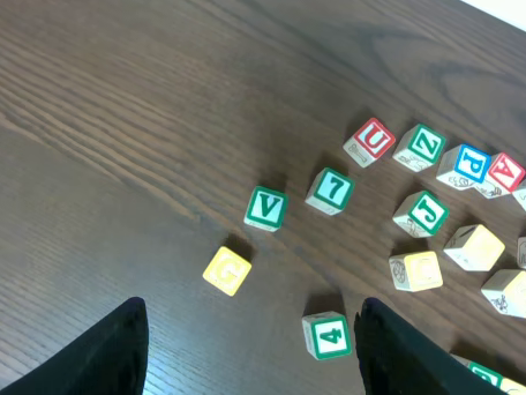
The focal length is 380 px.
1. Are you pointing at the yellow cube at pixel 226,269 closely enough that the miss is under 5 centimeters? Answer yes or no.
No
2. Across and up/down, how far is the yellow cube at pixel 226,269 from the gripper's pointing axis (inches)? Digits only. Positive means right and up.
(-0.7, -4.8)
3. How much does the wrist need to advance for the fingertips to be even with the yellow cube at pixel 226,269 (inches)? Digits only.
6.8
